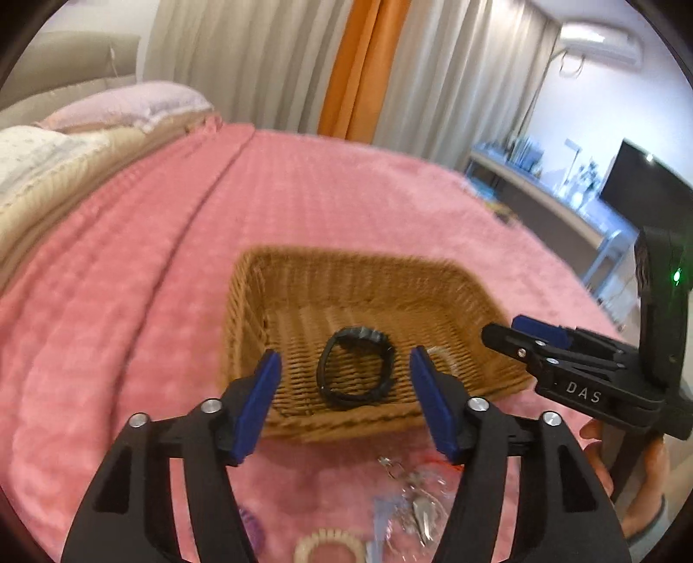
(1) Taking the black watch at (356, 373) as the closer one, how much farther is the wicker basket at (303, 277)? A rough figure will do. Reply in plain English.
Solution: Depth-wise, the wicker basket at (303, 277) exceeds the black watch at (356, 373) by 51 millimeters.
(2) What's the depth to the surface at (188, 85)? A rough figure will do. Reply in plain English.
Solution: The range from the camera to the surface at (188, 85) is 1177 millimeters.
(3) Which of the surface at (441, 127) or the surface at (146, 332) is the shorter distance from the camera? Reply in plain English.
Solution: Of the surface at (441, 127) and the surface at (146, 332), the lower depth value goes to the surface at (146, 332).
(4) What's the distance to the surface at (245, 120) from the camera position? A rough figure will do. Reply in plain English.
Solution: Measured from the camera, the surface at (245, 120) is 1454 millimeters away.
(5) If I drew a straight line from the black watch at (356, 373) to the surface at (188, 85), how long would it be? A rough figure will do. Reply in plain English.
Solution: The straight-line distance between the black watch at (356, 373) and the surface at (188, 85) is 2044 millimeters.
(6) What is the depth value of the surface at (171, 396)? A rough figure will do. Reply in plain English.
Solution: By my estimate, the surface at (171, 396) is 171 millimeters from the camera.
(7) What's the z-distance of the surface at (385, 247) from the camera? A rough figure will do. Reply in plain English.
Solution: The surface at (385, 247) is at a depth of 435 millimeters.
